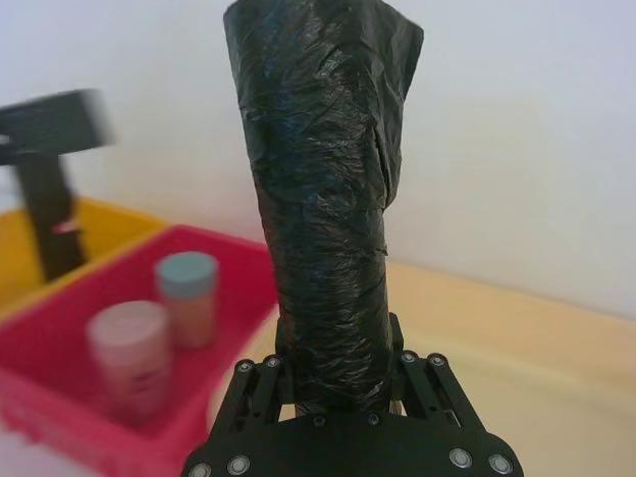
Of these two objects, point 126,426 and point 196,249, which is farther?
point 196,249

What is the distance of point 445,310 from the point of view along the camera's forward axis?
1.315 feet

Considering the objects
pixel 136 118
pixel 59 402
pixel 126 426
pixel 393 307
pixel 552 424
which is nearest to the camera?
pixel 59 402

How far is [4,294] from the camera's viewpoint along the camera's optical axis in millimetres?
430

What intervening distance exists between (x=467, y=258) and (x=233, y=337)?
0.250 meters

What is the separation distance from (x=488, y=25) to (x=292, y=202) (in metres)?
0.307

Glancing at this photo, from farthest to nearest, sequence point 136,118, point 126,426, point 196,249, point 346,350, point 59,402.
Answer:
point 136,118
point 196,249
point 126,426
point 59,402
point 346,350

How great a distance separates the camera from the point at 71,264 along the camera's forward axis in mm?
431

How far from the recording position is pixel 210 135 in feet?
1.533

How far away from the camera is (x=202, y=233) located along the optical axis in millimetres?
445

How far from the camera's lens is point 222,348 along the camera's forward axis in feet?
1.273

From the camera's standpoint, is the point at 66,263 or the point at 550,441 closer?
the point at 550,441

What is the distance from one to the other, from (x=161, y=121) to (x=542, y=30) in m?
0.406

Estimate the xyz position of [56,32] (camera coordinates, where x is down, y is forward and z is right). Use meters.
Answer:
(-0.255, 0.492, -0.323)

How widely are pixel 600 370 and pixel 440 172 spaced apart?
0.236m

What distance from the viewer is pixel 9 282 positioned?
1.471 feet

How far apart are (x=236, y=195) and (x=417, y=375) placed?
1.263 feet

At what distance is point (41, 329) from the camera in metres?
0.320

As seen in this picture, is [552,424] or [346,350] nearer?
[346,350]

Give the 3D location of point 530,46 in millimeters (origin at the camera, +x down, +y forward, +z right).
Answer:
(-156, 323, 173)

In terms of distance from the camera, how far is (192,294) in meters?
0.349

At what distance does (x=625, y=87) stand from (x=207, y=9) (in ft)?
1.265

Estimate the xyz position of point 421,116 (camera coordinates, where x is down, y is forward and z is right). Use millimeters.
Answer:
(-114, 374, 97)
